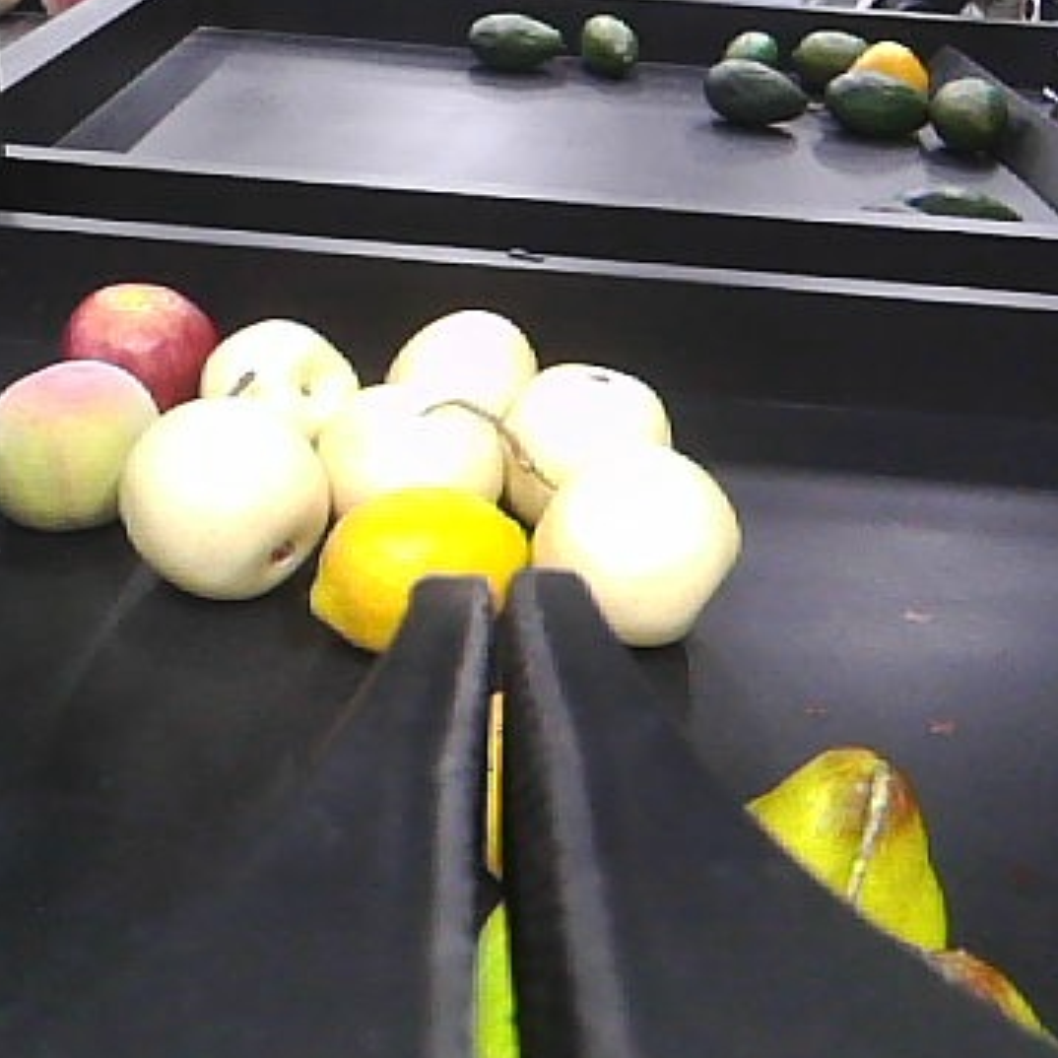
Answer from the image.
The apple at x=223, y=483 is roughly 8.1 cm across.
